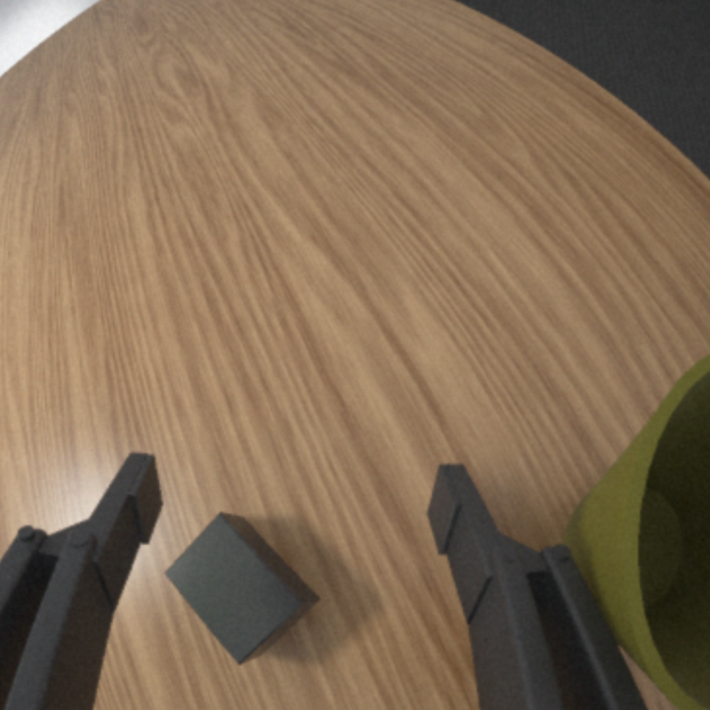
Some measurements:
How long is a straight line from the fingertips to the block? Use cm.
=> 6.0
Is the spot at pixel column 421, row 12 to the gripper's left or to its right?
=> right
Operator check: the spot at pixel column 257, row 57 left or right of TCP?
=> left
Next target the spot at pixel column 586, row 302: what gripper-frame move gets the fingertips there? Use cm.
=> right 13.0; up 4.1; forward 7.5
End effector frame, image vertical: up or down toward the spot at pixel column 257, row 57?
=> up
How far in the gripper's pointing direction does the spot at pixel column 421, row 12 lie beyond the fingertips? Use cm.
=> 30.9
